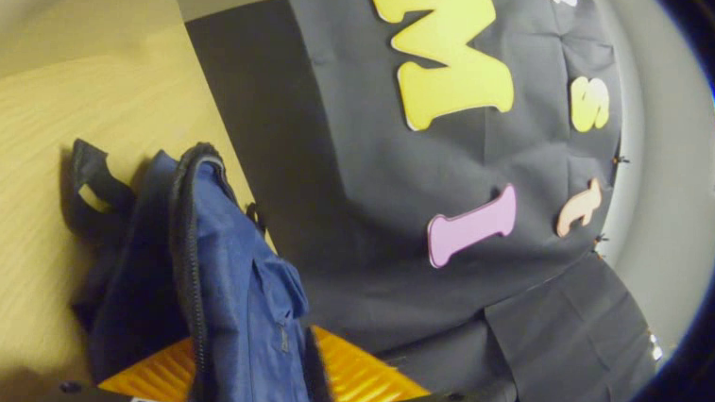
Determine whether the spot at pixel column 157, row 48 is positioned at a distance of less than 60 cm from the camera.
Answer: Yes
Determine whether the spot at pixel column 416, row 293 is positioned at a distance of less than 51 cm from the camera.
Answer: No
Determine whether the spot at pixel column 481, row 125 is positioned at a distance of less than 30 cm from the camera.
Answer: No
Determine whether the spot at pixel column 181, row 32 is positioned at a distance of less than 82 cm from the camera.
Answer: Yes
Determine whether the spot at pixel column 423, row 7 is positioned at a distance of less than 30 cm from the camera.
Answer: No
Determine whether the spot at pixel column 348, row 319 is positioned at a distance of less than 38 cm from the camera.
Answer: No
